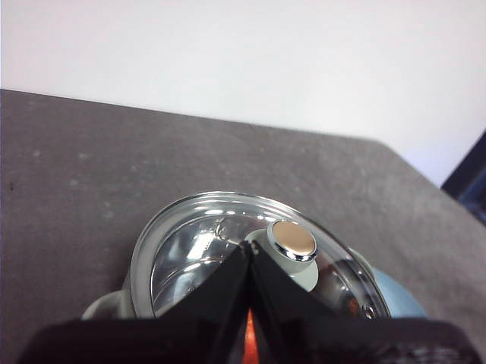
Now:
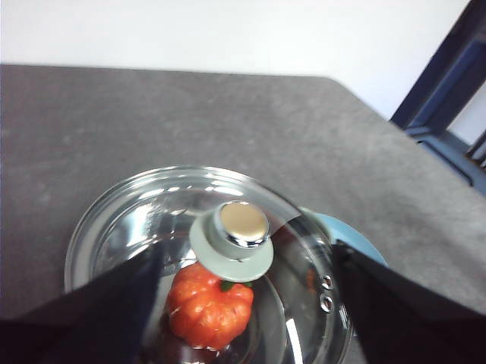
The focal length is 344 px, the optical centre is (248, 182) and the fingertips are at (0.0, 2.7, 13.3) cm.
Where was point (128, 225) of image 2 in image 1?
[187, 239]
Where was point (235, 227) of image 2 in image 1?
[286, 241]
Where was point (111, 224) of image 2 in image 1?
[173, 231]
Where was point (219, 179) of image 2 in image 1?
[270, 209]
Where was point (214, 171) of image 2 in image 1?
[266, 200]
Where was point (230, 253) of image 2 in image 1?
[280, 265]
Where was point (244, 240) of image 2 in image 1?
[292, 253]
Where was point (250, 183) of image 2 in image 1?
[298, 216]
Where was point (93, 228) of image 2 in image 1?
[158, 233]
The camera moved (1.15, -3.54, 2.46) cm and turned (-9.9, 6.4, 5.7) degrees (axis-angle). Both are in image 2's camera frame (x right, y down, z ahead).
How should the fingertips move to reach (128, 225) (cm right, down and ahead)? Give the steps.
In image 1: (187, 239)
Lens distortion: small
Corrected for the turn = (187, 239) rotated by (9.9, -6.4, -5.7) degrees = (151, 188)
Parallax in y = 188 - 225 = -37 px
Pixels from centre = 188 - 182 = 6 px
Depth = (focal length * move down - pixels from centre * move ahead) / parallax = (344 * (-3.54) - 6 * 2.46) / (-37) = (-1217.76 - 14.76) / (-37) = -1232.52 / (-37) = 33.3 cm
Right of the camera = (x - centre x) * depth / focal length = (128 - 248) * 33.3 / 344 = -11.6 cm
Down from the camera = (y - centre y) * depth / focal length = (225 - 182) * 33.3 / 344 = 4.2 cm
Offset = (right, down, depth) - fingertips = (-11.6, 4.2, 33.3) - (0.0, 2.7, 13.3) = (-11.6, 1.5, 20.0) cm
Is that point where the fingertips would close? no
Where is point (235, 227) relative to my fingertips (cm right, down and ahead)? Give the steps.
In image 1: (286, 241)
Lens distortion: small
Corrected for the turn = (286, 241) rotated by (9.9, -6.4, -5.7) degrees = (250, 179)
Parallax in y = 179 - 227 = -48 px
Pixels from centre = 179 - 182 = -3 px
Depth = (focal length * move down - pixels from centre * move ahead) / parallax = (344 * (-3.54) - (-3) * 2.46) / (-48) = (-1217.76 - (-7.38)) / (-48) = -1210.38 / (-48) = 25.2 cm
Right of the camera = (x - centre x) * depth / focal length = (235 - 248) * 25.2 / 344 = -1.0 cm
Down from the camera = (y - centre y) * depth / focal length = (227 - 182) * 25.2 / 344 = 3.3 cm
Offset = (right, down, depth) - fingertips = (-1.0, 3.3, 25.2) - (0.0, 2.7, 13.3) = (-1.0, 0.6, 11.9) cm
Is that point where the fingertips would close? no
